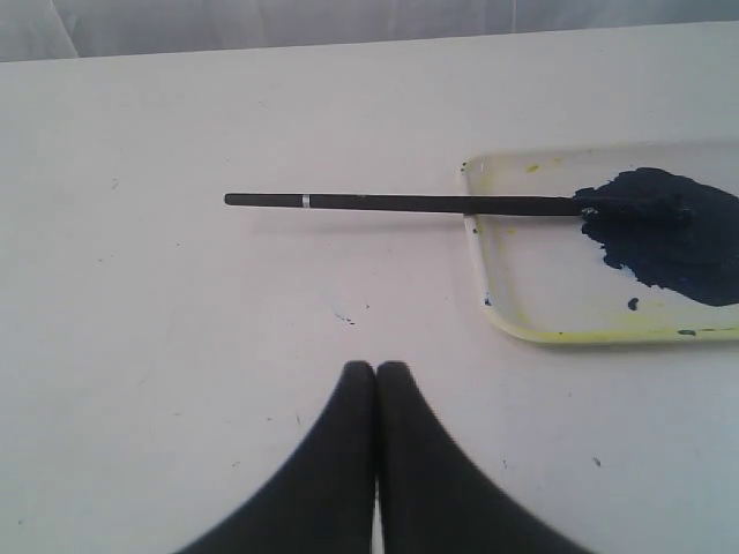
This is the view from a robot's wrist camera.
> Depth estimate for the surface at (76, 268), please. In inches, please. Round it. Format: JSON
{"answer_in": 15}
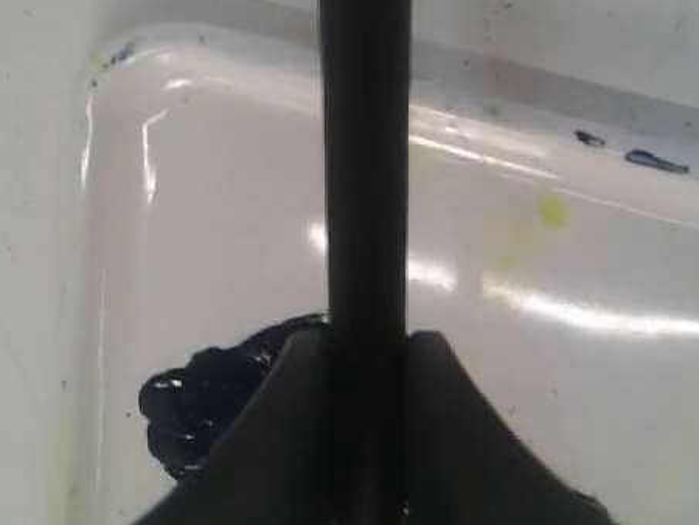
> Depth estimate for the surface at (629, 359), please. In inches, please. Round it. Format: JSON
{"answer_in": 7}
